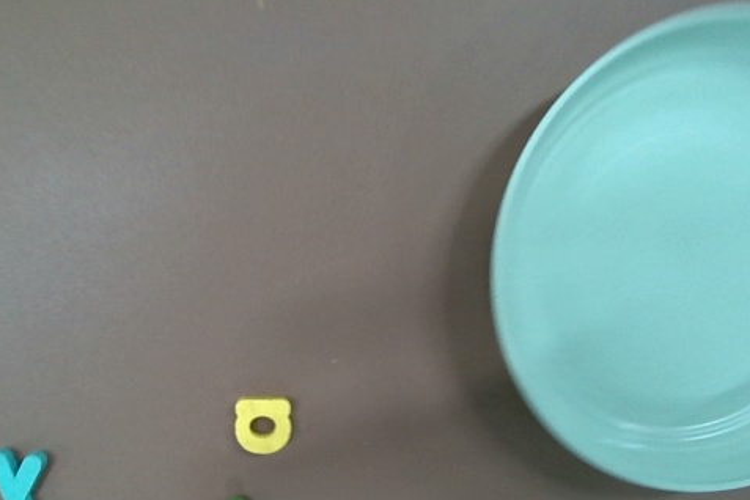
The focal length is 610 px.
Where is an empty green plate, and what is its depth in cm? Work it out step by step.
Pixel: (662, 244)
Endpoints: (647, 29), (647, 486)
Span in pixels = 486 - 29 = 457 px
Actual span ≈ 18.9 cm
Depth = focal length × actual span / span in pixels = 610 × 18.9 / 457 = 25.2 cm
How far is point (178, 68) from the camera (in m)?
0.254
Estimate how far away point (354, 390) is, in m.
0.278
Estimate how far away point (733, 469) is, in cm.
27.3
